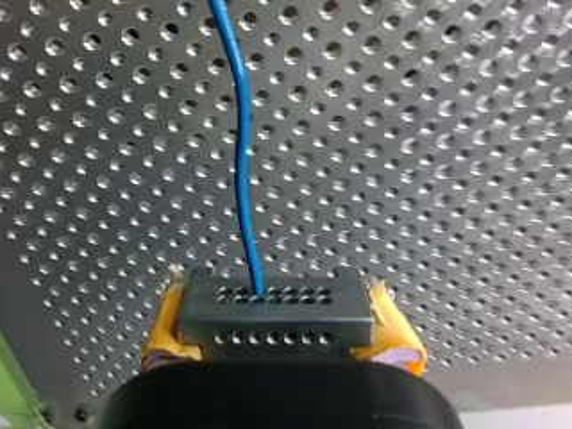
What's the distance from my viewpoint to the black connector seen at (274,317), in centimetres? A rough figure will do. Approximately 11 cm.
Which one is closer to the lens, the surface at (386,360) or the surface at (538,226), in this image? The surface at (386,360).
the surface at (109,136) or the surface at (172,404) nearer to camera The surface at (172,404).
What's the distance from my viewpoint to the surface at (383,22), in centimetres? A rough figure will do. Approximately 27 cm.
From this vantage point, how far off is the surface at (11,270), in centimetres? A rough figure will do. Approximately 36 cm.
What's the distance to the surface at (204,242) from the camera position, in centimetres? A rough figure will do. Approximately 35 cm.
